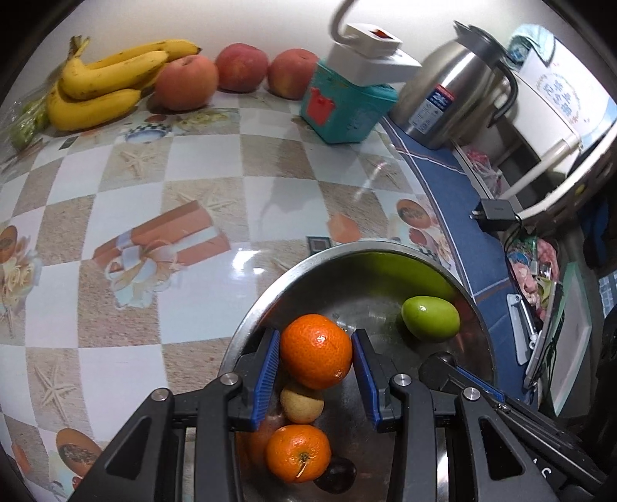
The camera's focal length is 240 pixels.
<question>What is the distance between the camera and the small tan fruit @ (x=302, y=404)? Answer in centimetres. Number only.</question>
<answer>11.2</answer>
<question>Distance of the black charger @ (x=496, y=214) from the lens? Answer in centimetres. Number only.</question>
<answer>28.5</answer>
<question>Does the gap between the lens and the orange @ (x=315, y=350) exceed 23 cm?</question>
<answer>no</answer>
<question>At what distance from the camera does the teal box @ (x=347, y=112) appear? Answer in centimetres. Number only.</question>
<answer>20.2</answer>
<question>What's the additional depth of the steel kettle @ (x=455, y=100) compared with the green mango @ (x=431, y=317)? Answer in centimetres. Number only.</question>
<answer>10.5</answer>
<question>Work out how far the spot at pixel (x=305, y=184) is from the camera's viewpoint. Answer in centimetres. Number only.</question>
<answer>20.1</answer>
